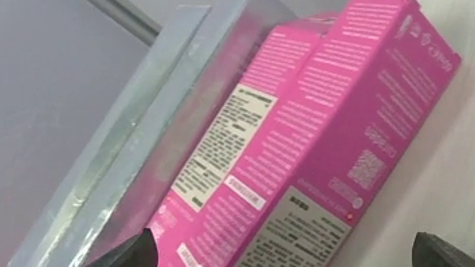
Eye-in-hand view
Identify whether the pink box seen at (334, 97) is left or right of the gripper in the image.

right

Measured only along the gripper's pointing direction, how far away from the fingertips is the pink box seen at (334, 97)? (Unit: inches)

2.1

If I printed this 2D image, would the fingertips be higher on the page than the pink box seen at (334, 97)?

no

